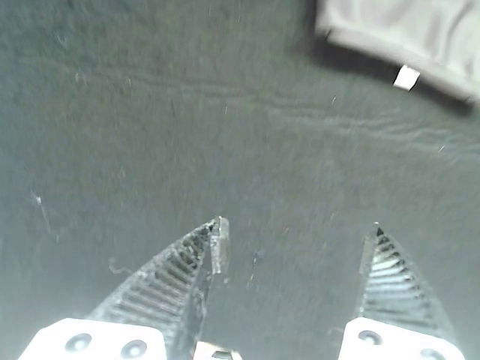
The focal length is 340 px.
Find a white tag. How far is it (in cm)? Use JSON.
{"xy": [406, 77], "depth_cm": 27.2}
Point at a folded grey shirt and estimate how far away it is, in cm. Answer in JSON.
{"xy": [420, 38], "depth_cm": 23.5}
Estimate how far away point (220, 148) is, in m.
0.272
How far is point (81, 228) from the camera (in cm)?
27.5
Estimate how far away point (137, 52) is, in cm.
26.1
